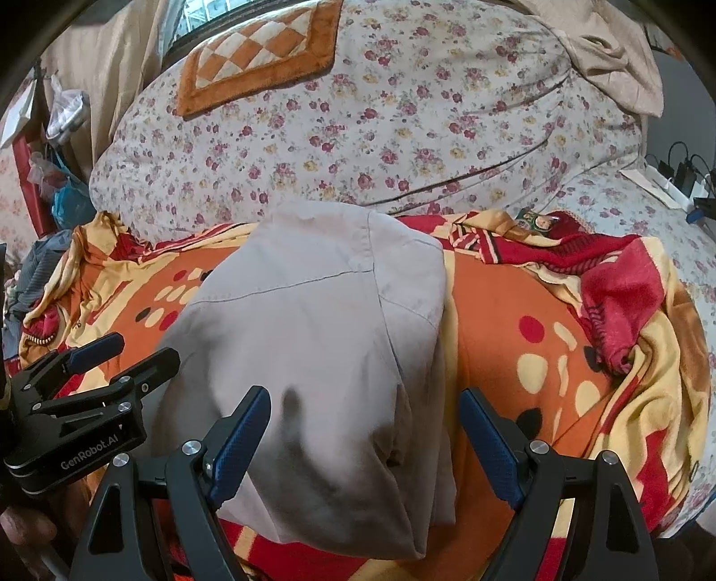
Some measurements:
**Question:** From where the camera stands, is pixel (380, 107) or pixel (343, 548) closer?
**Answer:** Pixel (343, 548)

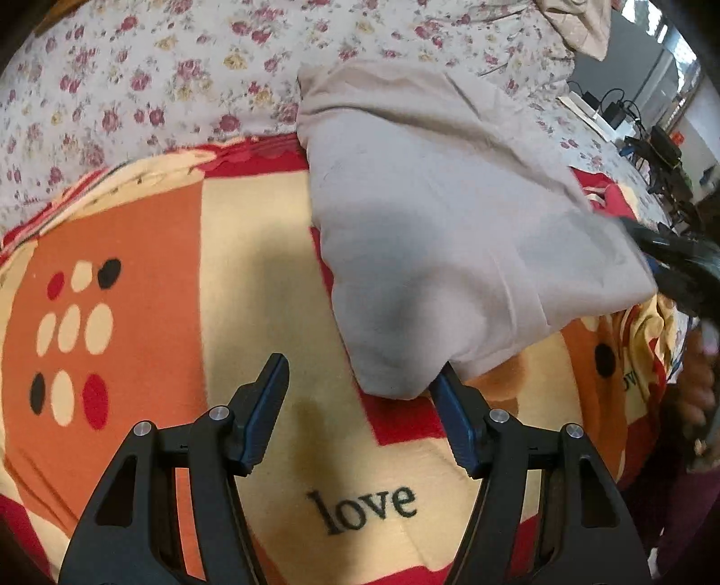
**Question:** From where the camera stands, is pixel (469, 332) or pixel (275, 178) closer?
**Answer:** Pixel (469, 332)

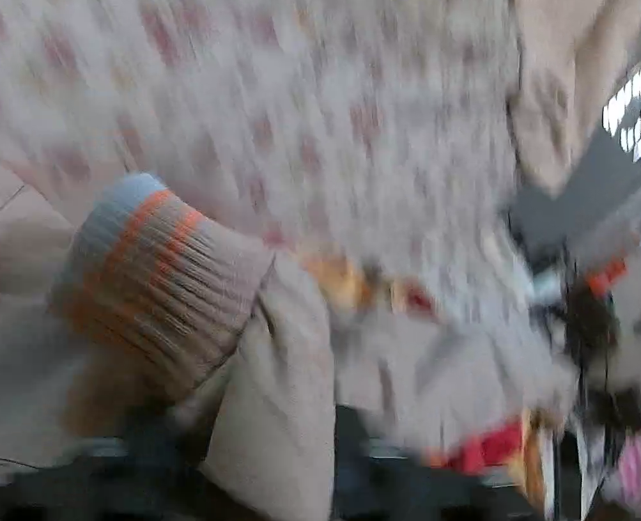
**Question:** From where the camera stands, is pixel (486, 243) or pixel (496, 431) closer?
**Answer:** Pixel (496, 431)

